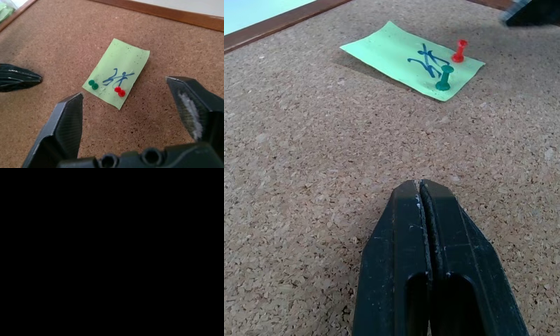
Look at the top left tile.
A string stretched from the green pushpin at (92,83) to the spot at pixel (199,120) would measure 0.112 m.
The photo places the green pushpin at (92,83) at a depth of 0.157 m.
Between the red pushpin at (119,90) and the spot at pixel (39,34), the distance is 0.171 m.
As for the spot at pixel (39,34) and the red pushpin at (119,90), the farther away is the spot at pixel (39,34).
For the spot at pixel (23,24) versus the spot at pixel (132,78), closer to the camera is the spot at pixel (132,78).
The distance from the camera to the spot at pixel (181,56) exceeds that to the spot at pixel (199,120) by 0.097 m.
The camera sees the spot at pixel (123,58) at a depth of 0.171 m.
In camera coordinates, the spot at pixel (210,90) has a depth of 0.139 m.
